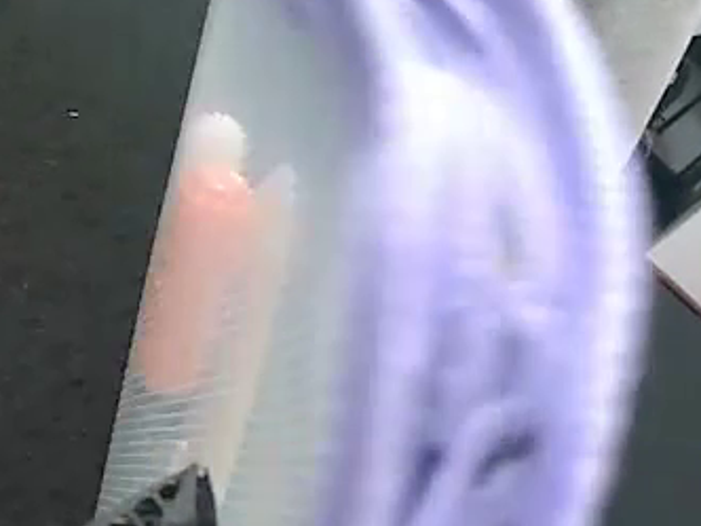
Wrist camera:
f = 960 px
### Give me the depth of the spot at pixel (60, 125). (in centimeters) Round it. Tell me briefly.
The depth is 35 cm.

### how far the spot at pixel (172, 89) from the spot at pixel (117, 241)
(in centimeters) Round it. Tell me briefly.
Somewhere around 9 cm.

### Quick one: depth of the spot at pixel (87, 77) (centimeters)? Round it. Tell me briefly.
About 37 cm from the camera.

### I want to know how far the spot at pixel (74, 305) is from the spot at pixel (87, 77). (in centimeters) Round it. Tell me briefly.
Just about 11 cm.

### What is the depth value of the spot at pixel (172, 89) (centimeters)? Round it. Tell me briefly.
Its depth is about 39 cm.

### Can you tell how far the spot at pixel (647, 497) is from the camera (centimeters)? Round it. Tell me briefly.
It's about 38 cm away.

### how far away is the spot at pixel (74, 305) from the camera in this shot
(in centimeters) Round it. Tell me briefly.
30 cm or so.

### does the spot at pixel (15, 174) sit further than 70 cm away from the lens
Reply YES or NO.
NO

